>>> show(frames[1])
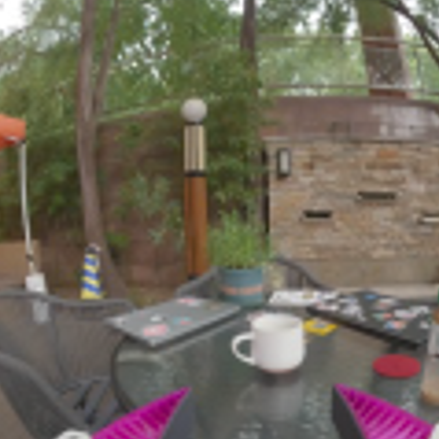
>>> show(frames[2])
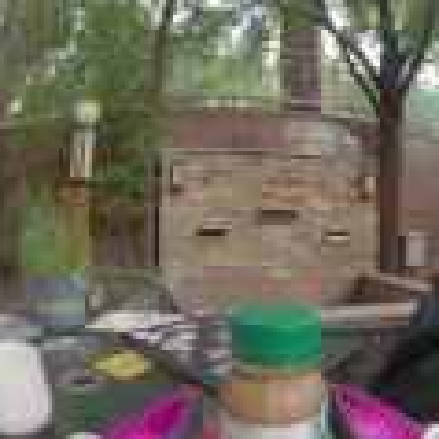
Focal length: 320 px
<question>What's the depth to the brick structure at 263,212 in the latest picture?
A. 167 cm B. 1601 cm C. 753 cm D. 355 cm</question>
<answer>D</answer>
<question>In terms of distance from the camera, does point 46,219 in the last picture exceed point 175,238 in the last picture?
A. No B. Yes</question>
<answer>A</answer>
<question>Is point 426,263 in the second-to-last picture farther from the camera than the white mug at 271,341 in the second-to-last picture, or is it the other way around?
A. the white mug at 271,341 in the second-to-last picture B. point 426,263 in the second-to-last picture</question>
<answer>B</answer>
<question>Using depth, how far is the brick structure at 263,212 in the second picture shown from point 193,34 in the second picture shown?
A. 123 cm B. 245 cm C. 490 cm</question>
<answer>B</answer>
